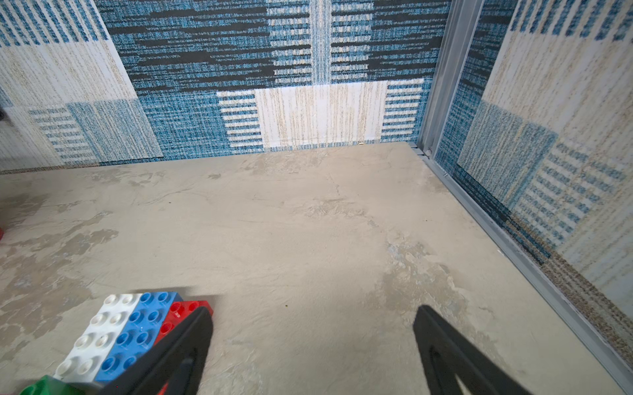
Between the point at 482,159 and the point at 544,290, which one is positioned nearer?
the point at 544,290

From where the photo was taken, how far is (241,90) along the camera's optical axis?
416mm

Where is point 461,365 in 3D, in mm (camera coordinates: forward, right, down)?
(67, 45, 48)

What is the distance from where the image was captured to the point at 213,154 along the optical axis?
0.481m

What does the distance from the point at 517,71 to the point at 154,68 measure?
554mm

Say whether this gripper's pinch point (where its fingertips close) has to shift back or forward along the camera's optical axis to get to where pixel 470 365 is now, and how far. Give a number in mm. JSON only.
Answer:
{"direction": "back", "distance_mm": 31}

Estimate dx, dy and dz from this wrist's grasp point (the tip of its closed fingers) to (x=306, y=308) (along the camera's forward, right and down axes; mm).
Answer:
(121, -7, 51)

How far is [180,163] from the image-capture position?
0.427 metres

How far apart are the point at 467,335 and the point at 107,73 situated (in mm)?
612

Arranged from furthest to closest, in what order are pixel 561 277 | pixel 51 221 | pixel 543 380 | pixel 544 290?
1. pixel 51 221
2. pixel 561 277
3. pixel 544 290
4. pixel 543 380

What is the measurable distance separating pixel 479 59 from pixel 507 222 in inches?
9.32

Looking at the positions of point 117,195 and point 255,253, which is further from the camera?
point 117,195

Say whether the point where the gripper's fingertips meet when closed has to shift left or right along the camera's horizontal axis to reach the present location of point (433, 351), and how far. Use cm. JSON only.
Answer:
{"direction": "right", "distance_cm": 4.4}

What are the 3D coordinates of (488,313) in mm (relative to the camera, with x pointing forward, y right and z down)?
(208, 165, 103)

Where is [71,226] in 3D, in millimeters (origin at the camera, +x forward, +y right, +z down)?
(312, -340, 41)

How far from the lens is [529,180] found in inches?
11.27

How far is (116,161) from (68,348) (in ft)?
1.283

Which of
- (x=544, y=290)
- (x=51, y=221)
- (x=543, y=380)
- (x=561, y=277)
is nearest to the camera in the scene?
(x=543, y=380)

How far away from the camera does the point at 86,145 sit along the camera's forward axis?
446mm

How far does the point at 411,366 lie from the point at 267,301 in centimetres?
13.6

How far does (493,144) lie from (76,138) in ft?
2.442

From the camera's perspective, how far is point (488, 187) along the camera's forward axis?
0.351 metres

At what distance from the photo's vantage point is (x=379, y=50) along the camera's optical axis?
39.6 cm

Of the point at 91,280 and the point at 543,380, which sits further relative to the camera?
the point at 91,280

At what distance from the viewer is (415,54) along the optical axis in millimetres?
403

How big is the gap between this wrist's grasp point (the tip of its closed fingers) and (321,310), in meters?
0.130

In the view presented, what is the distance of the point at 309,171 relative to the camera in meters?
0.391
